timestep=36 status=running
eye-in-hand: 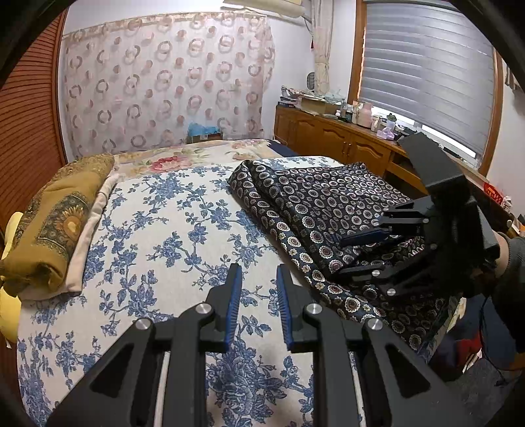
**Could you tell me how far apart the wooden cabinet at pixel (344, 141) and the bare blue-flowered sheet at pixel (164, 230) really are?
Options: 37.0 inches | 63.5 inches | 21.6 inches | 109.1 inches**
63.5 inches

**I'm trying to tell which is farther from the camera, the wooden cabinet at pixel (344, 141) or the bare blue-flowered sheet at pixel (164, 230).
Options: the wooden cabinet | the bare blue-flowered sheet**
the wooden cabinet

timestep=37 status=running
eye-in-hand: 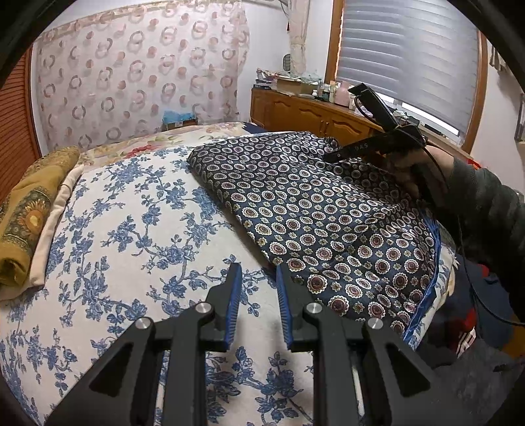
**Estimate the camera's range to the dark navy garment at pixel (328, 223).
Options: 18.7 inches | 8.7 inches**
8.7 inches

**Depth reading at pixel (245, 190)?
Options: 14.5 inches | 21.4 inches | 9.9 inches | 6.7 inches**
9.9 inches

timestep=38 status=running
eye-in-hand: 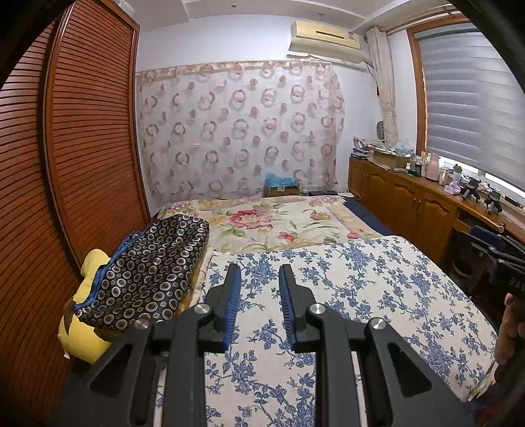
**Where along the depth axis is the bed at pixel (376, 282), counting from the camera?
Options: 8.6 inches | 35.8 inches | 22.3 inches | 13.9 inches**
13.9 inches

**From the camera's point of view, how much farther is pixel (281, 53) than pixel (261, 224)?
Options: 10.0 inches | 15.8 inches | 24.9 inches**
15.8 inches

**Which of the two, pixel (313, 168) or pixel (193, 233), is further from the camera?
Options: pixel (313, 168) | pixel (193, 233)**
pixel (313, 168)

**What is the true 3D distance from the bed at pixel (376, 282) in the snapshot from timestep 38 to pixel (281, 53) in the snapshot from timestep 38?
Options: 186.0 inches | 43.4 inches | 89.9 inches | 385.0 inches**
89.9 inches

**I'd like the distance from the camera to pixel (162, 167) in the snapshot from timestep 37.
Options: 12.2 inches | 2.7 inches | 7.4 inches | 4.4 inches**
12.2 inches

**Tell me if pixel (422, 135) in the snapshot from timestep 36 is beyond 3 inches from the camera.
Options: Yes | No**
Yes

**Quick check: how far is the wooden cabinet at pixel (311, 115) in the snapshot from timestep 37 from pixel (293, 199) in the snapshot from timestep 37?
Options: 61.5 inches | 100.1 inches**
61.5 inches

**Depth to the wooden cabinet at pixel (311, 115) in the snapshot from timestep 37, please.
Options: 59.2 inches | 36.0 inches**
59.2 inches

